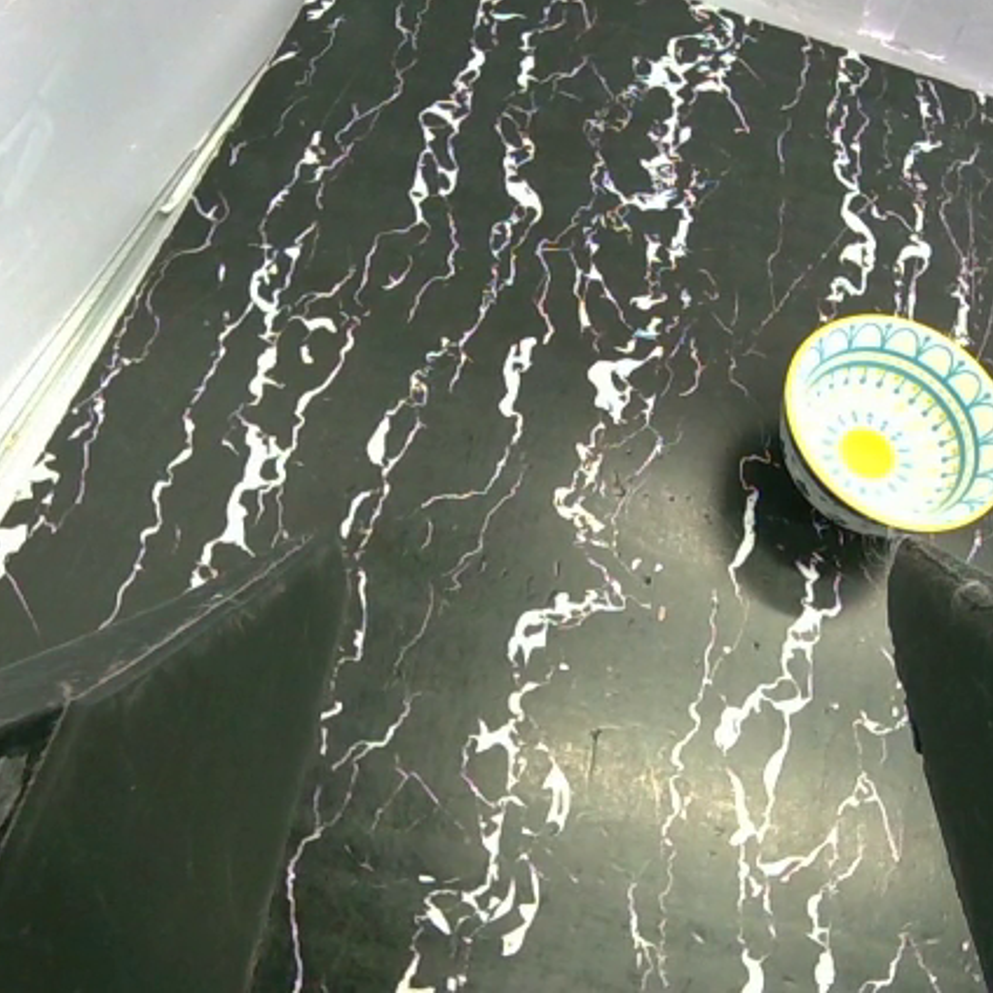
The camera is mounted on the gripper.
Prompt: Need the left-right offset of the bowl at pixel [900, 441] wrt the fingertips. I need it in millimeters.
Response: right by 151

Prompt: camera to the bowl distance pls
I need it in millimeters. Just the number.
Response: 503

